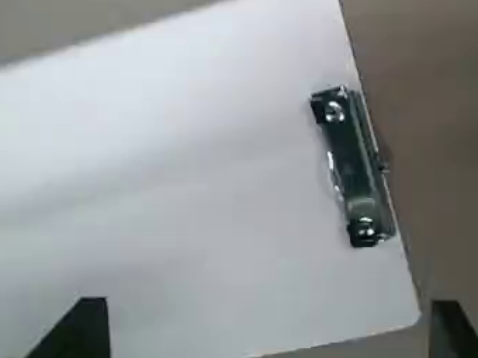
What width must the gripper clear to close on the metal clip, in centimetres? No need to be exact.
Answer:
3 centimetres
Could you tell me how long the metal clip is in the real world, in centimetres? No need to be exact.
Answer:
10 centimetres
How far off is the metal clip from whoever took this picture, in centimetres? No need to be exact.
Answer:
31 centimetres
